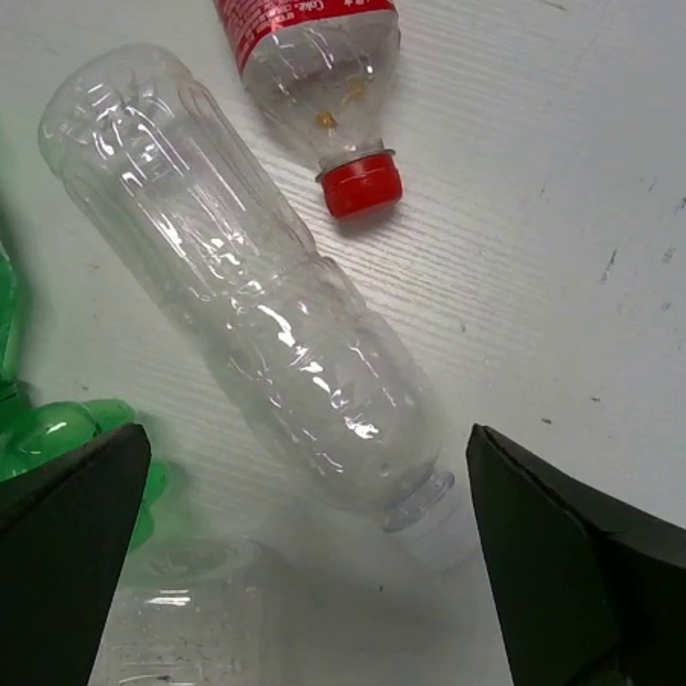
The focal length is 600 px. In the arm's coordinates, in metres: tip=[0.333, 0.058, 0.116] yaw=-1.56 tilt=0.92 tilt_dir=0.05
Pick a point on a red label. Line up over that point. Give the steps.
Red label: pixel (245, 29)
Where the gripper would land: (325, 424)
Offset right in the picture: about -0.028 m
Offset up in the picture: about 0.138 m
Picture right, in the arm's axes = (cos(yaw), sin(yaw)) = (cos(-1.56), sin(-1.56)) = (0.011, -1.000)
Picture up, in the arm's axes = (-sin(yaw), cos(yaw)) = (1.000, 0.011)
Move = offset right * picture right + offset up * picture up = -0.028 * (0.011, -1.000) + 0.138 * (1.000, 0.011) = (0.138, 0.030) m
New position = tip + move = (0.333, 0.058) + (0.138, 0.030) = (0.471, 0.088) m
Length of the move = sqrt(0.138^2 + 0.030^2) = 0.141 m
Already lined up (within 0.02 m)? 0.141 >= 0.02, so no
